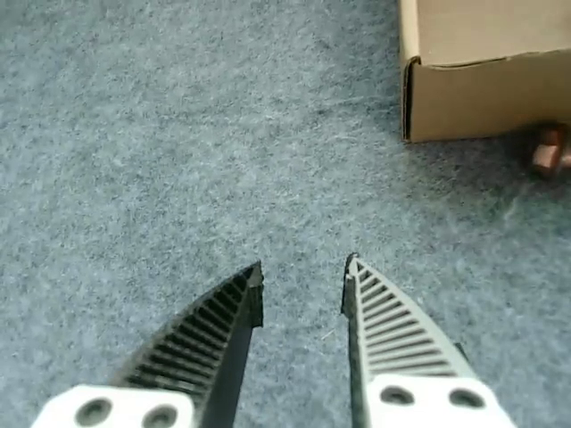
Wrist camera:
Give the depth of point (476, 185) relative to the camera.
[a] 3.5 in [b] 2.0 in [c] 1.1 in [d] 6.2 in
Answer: d
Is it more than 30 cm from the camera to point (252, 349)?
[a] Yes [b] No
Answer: b
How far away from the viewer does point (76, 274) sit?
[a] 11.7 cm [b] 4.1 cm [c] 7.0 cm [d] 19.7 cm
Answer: d
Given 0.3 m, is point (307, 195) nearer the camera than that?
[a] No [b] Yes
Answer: b
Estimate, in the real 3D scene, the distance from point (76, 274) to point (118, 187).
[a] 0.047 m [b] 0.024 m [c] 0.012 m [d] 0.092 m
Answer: a
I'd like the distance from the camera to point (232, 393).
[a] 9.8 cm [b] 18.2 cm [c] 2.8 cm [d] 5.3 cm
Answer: a
